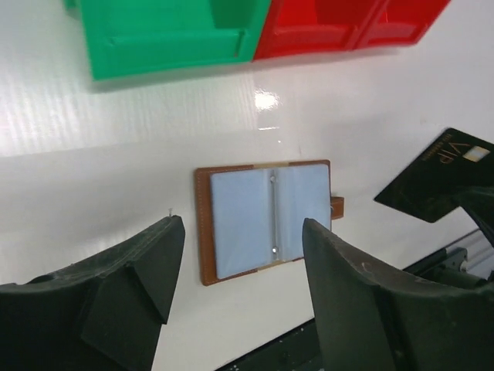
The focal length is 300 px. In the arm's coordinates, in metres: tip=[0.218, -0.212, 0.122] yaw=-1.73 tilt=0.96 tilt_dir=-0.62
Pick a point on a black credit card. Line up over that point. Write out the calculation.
Black credit card: pixel (457, 162)
Going straight down, the gripper lands at: (171, 199)
Offset right in the image ≈ 0.146 m
Offset up in the image ≈ 0.031 m
Image right, in the arm's axes = (cos(yaw), sin(yaw)) = (cos(-1.73), sin(-1.73)) = (-0.159, -0.987)
Image up, in the arm's axes = (-sin(yaw), cos(yaw)) = (0.987, -0.159)
Move = offset right × image right + offset up × image up = 0.146 × (-0.159, -0.987) + 0.031 × (0.987, -0.159) = (0.007, -0.149) m
Target = tip + move = (0.218, -0.212) + (0.007, -0.149) = (0.225, -0.361) m
Distance to move = √(0.007² + (-0.149)²) = 0.149 m
Lined up already (within 0.02 m)? 0.149 ≥ 0.02, so no
